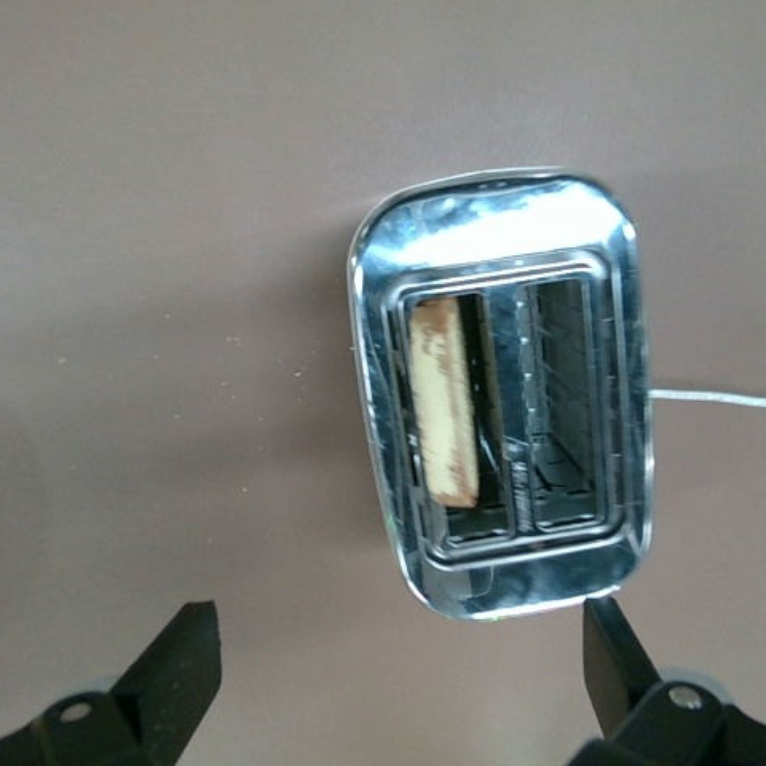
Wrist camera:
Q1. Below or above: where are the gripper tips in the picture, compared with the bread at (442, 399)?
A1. Below

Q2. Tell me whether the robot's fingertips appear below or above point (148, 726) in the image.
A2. Above

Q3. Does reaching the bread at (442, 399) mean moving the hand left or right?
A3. Right

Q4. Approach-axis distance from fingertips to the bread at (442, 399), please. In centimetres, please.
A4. Approx. 16.2 cm

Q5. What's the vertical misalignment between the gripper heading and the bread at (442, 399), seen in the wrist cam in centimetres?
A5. Up by 3.4 cm

